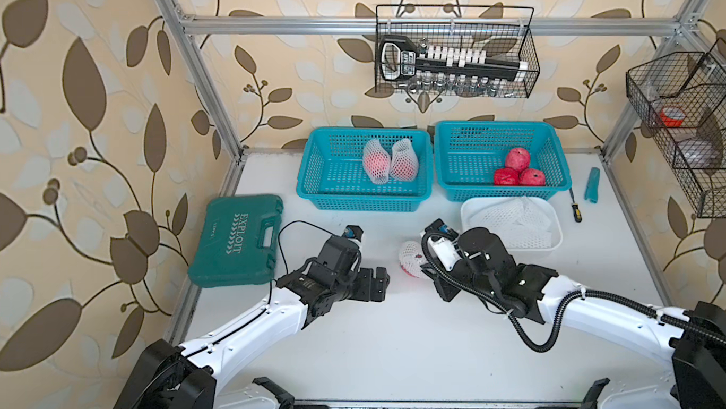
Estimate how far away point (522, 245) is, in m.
0.965
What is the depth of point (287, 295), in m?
0.595
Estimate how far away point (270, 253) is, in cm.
95.3
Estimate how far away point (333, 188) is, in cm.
113.9
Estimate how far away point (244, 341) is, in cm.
49.4
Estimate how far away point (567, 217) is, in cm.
106.1
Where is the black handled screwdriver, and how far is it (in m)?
(578, 215), 1.062 m
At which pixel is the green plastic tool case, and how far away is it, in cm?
(238, 243), 96.5 cm
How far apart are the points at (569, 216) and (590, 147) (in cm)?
32.1
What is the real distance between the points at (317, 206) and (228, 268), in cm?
26.9
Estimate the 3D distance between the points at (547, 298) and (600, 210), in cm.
63.6
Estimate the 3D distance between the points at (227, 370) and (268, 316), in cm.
9.1
